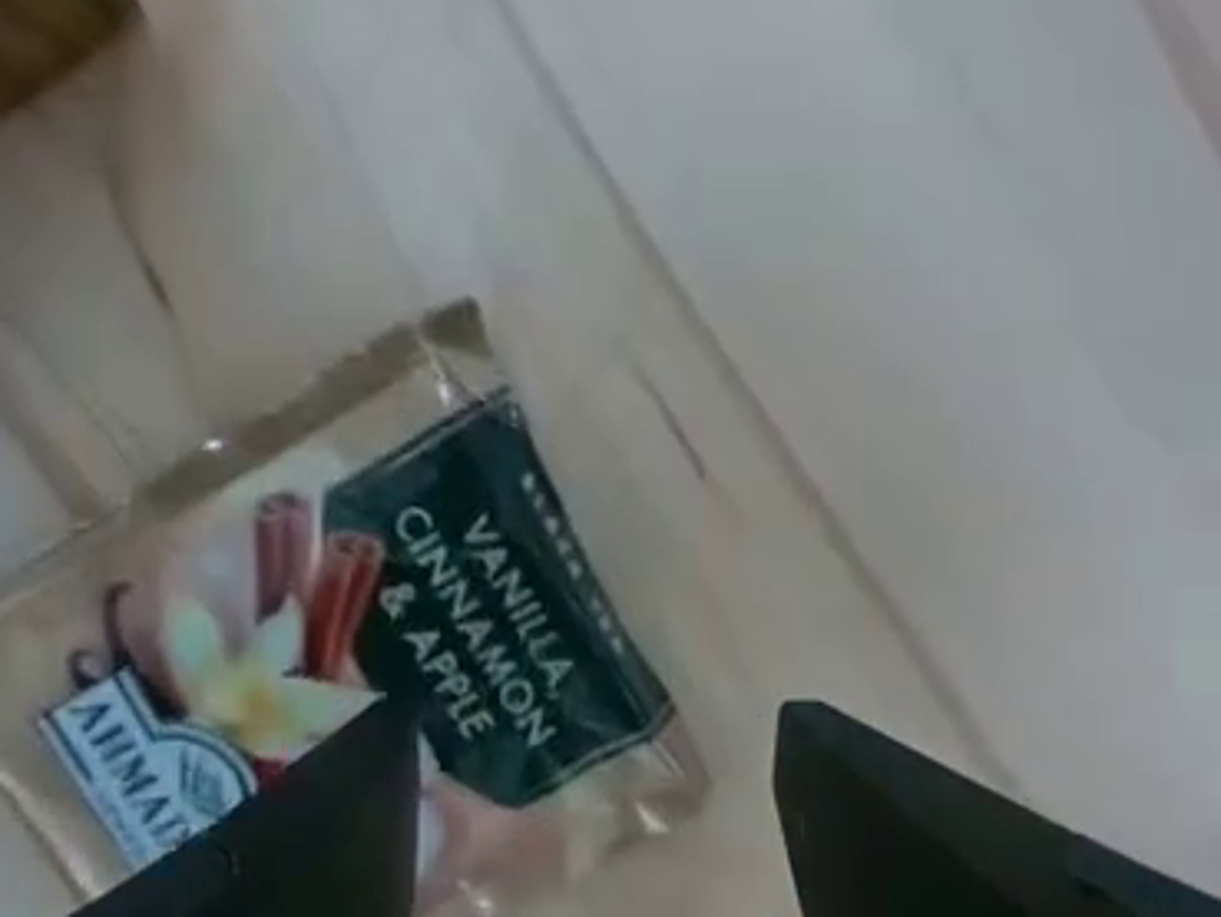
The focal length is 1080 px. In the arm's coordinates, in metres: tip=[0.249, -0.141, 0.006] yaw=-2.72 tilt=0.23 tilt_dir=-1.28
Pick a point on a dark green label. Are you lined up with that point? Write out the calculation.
Dark green label: at (488, 607)
Going straight down, the gripper lands at: (583, 693)
Gap right in the image ≈ -0.012 m
Gap up in the image ≈ 0.011 m
Image right, in the arm's axes = (cos(yaw), sin(yaw)) = (cos(-2.72), sin(-2.72)) = (-0.912, -0.409)
Image up, in the arm's axes = (-sin(yaw), cos(yaw)) = (0.409, -0.912)
Move = gap right · image right + gap up · image up = -0.012 · (-0.912, -0.409) + 0.011 · (0.409, -0.912) = (0.015, -0.005) m
New position = tip + move = (0.249, -0.141) + (0.015, -0.005) = (0.264, -0.146) m
Length of the move = √(0.015² + (-0.005)²) = 0.016 m
Lined up (within 0.02 m)? 0.016 < 0.02, so yes
